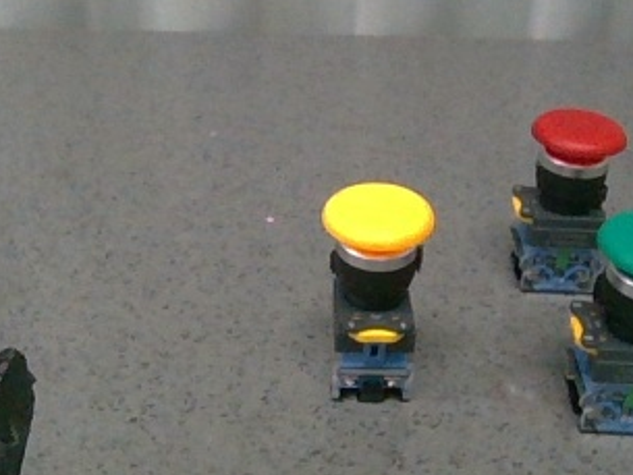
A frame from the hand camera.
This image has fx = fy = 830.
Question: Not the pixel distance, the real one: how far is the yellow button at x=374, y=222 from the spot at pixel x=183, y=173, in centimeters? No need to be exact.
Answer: 19

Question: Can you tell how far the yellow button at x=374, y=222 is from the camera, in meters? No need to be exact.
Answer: 0.29

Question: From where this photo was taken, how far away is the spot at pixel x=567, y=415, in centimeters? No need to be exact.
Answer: 31

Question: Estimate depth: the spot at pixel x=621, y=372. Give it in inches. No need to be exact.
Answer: 11

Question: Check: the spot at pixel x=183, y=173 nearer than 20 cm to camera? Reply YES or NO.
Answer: NO.

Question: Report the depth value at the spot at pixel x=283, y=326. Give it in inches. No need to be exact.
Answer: 14

